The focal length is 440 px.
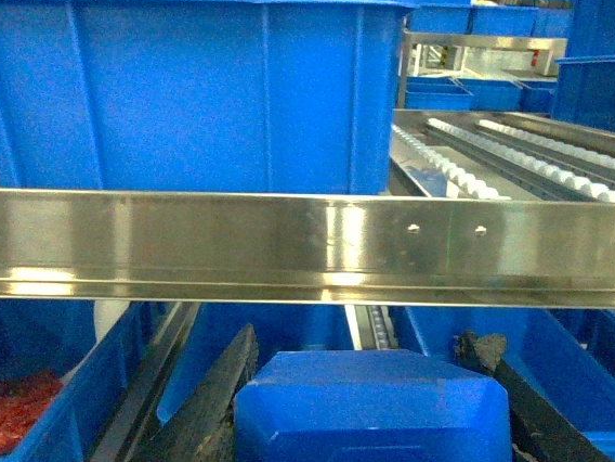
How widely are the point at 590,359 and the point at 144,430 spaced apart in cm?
85.5

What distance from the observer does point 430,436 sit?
2.36 inches

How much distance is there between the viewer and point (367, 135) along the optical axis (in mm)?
346

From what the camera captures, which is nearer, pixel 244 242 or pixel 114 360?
pixel 244 242

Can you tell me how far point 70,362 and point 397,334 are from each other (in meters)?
0.779

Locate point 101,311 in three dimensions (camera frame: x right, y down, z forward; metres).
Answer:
(-0.456, 0.180, 0.983)

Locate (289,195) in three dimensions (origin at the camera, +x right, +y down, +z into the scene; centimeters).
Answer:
(-1.4, -2.7, 34.0)

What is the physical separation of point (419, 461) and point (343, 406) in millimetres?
13

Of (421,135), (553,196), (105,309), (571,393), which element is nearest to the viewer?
(553,196)

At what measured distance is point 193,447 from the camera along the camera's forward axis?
0.205 feet

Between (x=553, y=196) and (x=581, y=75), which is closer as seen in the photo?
(x=553, y=196)

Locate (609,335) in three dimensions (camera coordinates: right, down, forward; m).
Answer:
(0.681, 0.237, 0.953)

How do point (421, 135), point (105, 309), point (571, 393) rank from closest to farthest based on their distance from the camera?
point (571, 393) → point (105, 309) → point (421, 135)

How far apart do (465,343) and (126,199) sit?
1.009 ft

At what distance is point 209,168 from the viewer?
35.5 centimetres

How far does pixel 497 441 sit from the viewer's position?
0.203ft

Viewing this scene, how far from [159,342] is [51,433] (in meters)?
0.452

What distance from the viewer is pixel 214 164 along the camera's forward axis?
35.4 centimetres

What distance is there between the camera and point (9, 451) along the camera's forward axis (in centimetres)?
74.1

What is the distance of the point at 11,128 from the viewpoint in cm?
34.6

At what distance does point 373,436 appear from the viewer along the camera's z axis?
60mm

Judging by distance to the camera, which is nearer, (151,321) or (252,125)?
(252,125)

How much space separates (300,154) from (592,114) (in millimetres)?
989
